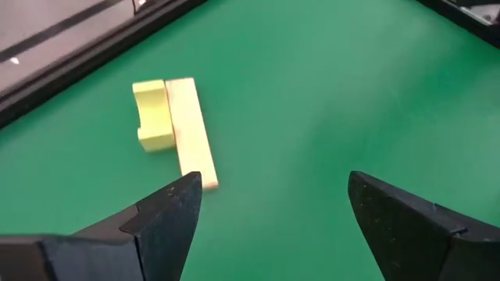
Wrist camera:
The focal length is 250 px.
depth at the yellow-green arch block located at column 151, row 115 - 24.2 cm
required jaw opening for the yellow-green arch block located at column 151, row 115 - 2.9 cm
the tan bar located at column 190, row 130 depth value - 24.3 cm
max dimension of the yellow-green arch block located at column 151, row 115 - 6.6 cm
